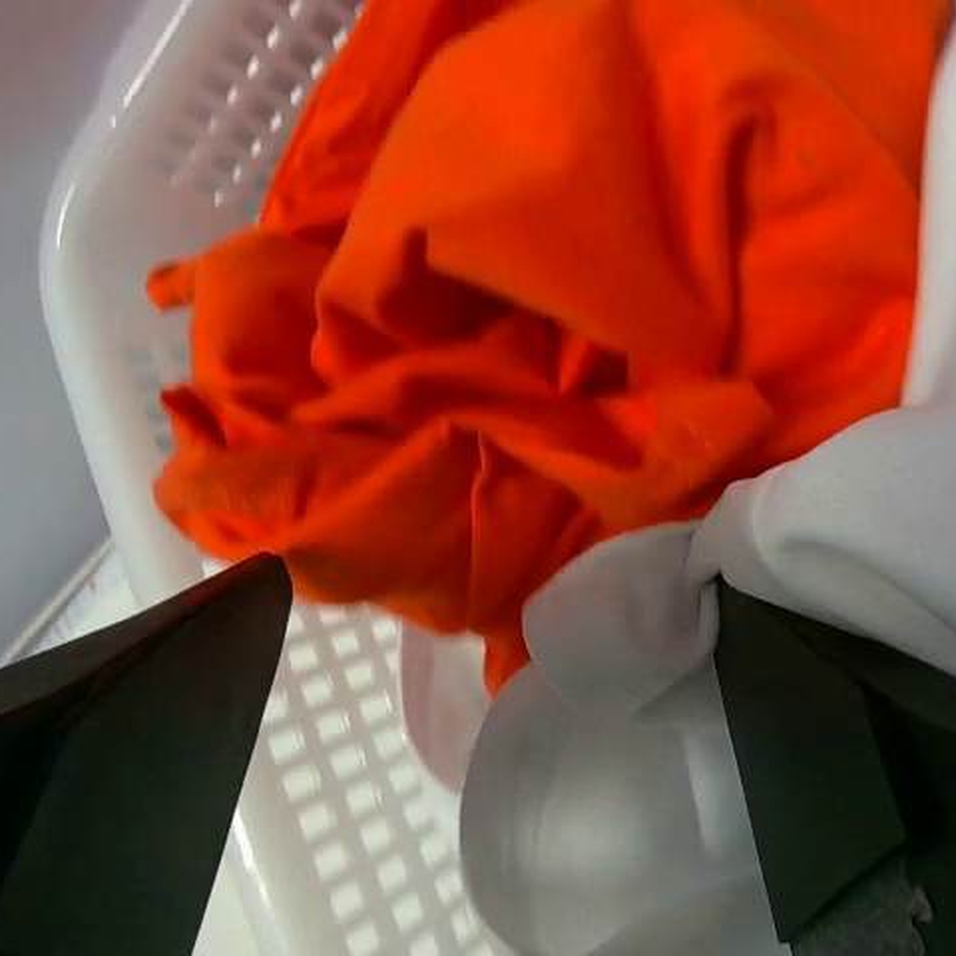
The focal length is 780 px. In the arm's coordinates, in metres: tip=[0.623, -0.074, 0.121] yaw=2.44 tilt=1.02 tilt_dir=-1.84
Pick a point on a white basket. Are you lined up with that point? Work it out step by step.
White basket: at (345, 861)
Where the gripper would land, going straight down: (498, 576)
Offset right in the image ≈ -0.058 m
Offset up in the image ≈ -0.077 m
Image right, in the arm's axes = (cos(yaw), sin(yaw)) = (cos(2.44), sin(2.44)) = (-0.764, 0.645)
Image up, in the arm's axes = (-sin(yaw), cos(yaw)) = (-0.645, -0.764)
Move = offset right × image right + offset up × image up = -0.058 × (-0.764, 0.645) + (-0.077) × (-0.645, -0.764) = (0.094, 0.021) m
Goal = tip + move = (0.623, -0.074) + (0.094, 0.021) = (0.717, -0.053) m
Distance to move = √(0.094² + 0.021²) = 0.096 m
Lined up (within 0.02 m)? 0.096 ≥ 0.02, so no
